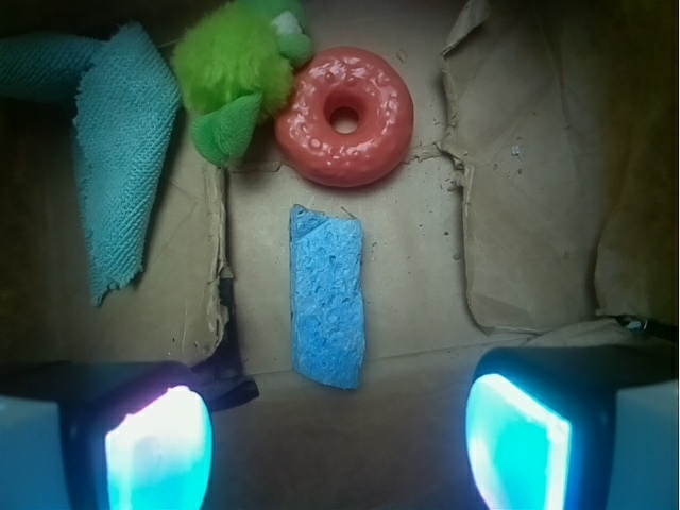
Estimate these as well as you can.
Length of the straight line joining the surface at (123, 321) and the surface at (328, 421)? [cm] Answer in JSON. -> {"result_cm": 10.2}
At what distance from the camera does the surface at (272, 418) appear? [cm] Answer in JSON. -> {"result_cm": 14.3}
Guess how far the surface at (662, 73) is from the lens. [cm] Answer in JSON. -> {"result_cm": 10.8}
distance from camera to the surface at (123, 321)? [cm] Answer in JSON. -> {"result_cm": 15.8}
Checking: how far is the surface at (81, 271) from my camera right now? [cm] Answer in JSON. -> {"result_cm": 16.1}
